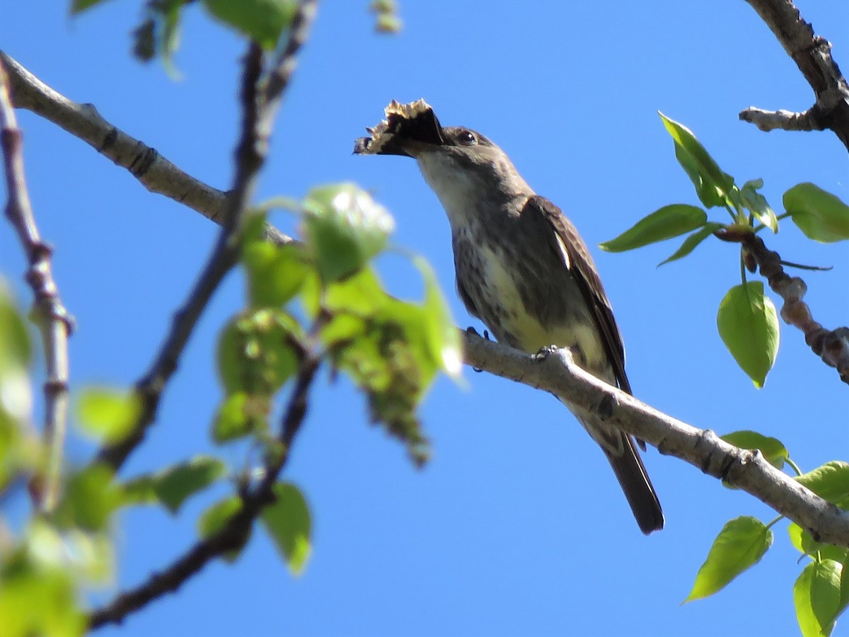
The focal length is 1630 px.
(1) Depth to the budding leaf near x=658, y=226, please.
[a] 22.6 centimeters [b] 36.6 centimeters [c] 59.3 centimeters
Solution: c
